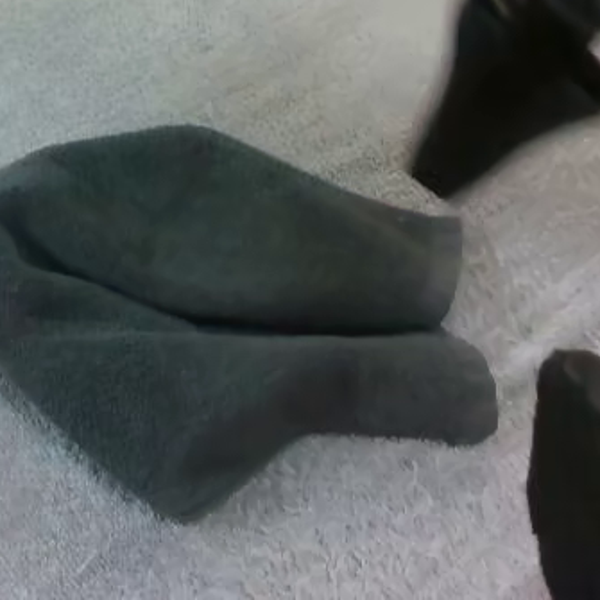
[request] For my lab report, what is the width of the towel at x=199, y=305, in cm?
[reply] Maybe 15.3 cm.
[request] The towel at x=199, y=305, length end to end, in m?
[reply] 0.217 m.
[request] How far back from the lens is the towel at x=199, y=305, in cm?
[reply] About 45.5 cm from the camera.
